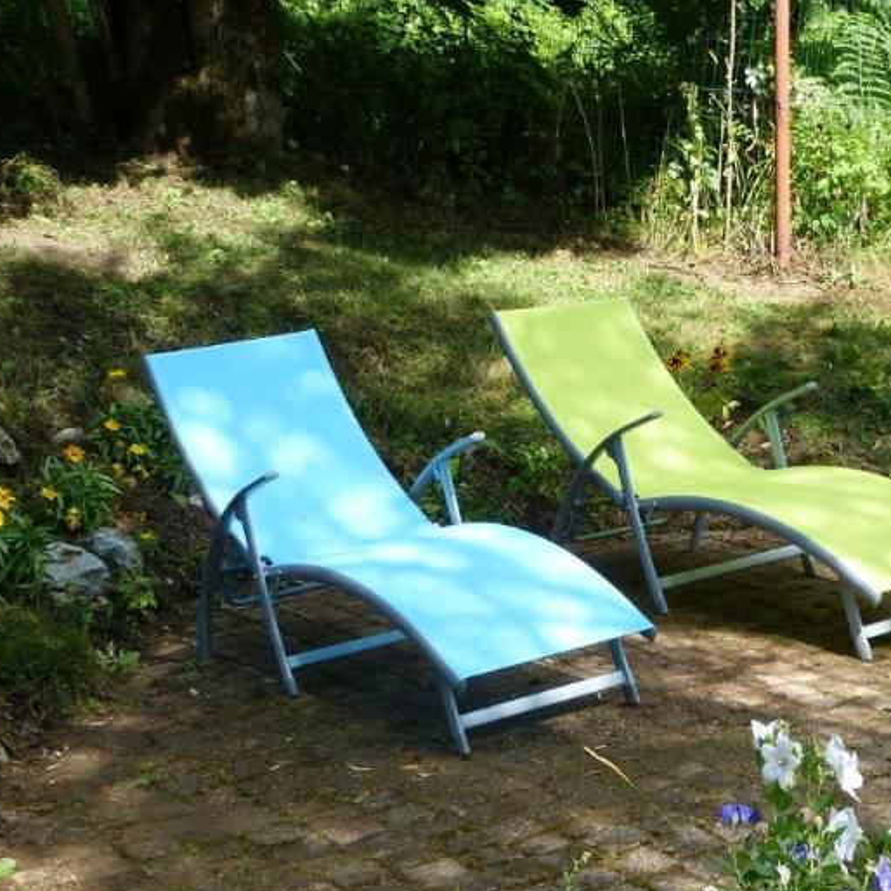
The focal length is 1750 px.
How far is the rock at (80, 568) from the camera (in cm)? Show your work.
Opposite edges: (40, 574), (111, 574)
Real size ≈ 21.3 cm
Apparent size = 111 − 40 = 71 px
Distance = focal length × real size ÷ apparent size = 1750 × 21.3 ÷ 71 = 525.0 cm
